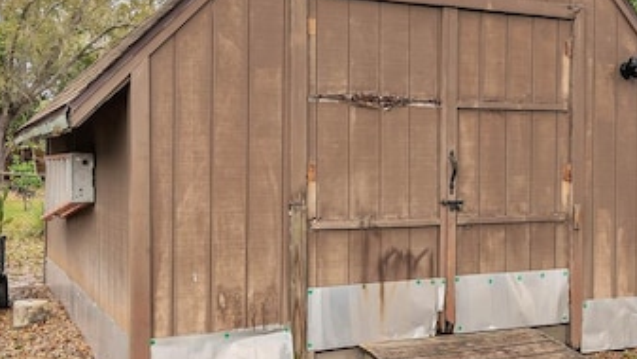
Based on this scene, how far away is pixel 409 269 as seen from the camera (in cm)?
490

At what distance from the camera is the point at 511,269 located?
5.17 meters

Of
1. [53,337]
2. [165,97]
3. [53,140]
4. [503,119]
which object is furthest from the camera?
[53,140]

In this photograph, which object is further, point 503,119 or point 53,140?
point 53,140

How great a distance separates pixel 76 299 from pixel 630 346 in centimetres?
466

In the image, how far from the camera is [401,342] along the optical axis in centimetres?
485

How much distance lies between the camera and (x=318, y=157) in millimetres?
4627

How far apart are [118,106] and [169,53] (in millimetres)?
584

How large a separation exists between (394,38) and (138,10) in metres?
24.8

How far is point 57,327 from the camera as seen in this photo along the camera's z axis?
641cm

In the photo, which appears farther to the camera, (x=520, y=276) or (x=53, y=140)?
(x=53, y=140)

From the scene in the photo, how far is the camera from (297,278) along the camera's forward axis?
4598 millimetres

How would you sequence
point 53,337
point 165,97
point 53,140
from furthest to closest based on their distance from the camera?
point 53,140, point 53,337, point 165,97

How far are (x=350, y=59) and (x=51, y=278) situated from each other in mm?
4900

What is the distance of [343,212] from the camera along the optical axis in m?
4.69

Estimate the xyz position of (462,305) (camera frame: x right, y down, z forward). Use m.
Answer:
(1.04, 0.90, 5.06)

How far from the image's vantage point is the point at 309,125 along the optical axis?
15.0ft

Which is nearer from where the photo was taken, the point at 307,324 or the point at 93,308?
the point at 307,324

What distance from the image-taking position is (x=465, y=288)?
5060 millimetres

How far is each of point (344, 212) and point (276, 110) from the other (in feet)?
2.69

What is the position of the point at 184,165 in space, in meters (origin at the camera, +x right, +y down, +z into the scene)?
(-0.80, -0.09, 4.32)

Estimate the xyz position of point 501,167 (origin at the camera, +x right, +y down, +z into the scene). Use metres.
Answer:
(1.34, -0.09, 5.08)

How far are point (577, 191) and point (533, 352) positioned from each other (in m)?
1.28
